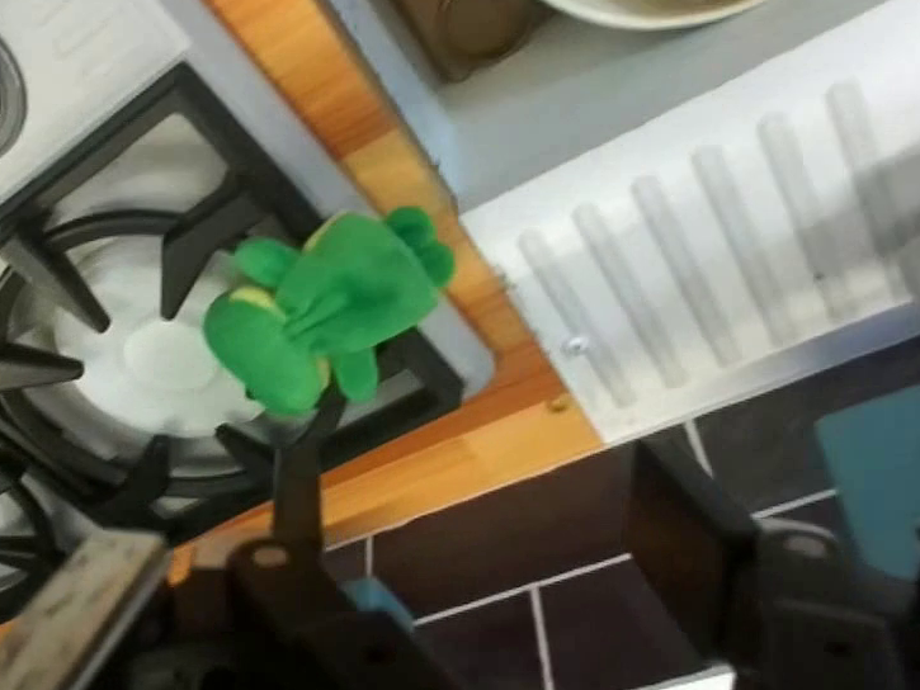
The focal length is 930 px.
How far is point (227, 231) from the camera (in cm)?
25.1
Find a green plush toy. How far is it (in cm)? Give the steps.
Location: (336, 308)
Edges: (208, 347), (448, 282)
Size in the image = √((448 − 208)² + (347 − 282)²) = 249 px
True size ≈ 6.9 cm
Distance from the camera = focal length × true size ÷ size in the image = 930 × 6.9 ÷ 249 = 25.8 cm
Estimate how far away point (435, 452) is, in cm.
35.2
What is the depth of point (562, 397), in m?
0.328
